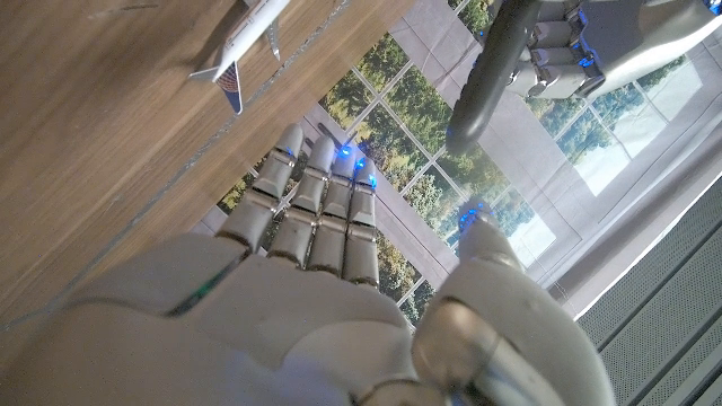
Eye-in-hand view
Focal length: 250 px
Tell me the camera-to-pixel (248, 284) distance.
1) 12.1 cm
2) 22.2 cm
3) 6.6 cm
3) 6.6 cm
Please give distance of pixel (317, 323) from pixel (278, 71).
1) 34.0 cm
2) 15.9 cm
1) 34.0 cm
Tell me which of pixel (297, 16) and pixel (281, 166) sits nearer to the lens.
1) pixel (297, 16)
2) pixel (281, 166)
2) pixel (281, 166)
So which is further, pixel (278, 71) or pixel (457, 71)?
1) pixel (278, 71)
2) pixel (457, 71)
2) pixel (457, 71)
